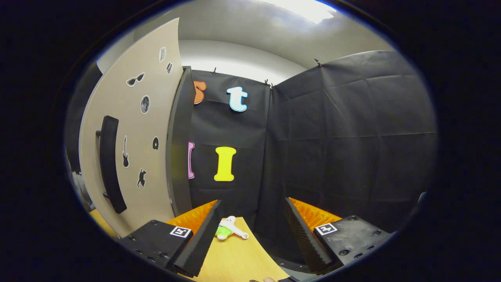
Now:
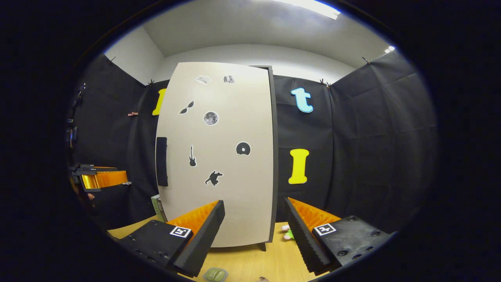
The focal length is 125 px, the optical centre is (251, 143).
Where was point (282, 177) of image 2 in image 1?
[205, 174]
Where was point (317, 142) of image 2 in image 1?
[246, 142]
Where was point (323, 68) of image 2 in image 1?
[272, 68]
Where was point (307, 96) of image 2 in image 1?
[244, 95]
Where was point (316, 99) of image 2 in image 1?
[253, 99]
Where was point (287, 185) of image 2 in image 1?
[213, 181]
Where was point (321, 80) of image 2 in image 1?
[266, 81]
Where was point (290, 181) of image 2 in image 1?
[216, 178]
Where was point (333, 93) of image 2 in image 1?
[274, 93]
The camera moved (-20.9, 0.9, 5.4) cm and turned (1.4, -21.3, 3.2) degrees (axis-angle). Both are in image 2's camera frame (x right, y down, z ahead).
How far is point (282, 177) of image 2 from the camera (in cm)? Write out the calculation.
Same point in image 1: (205, 174)
Lens distortion: too large to triangulate
Estimated depth: about 89.7 cm
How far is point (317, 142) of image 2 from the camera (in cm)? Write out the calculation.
Same point in image 1: (246, 142)
Lens distortion: too large to triangulate
Estimated depth: about 94.5 cm
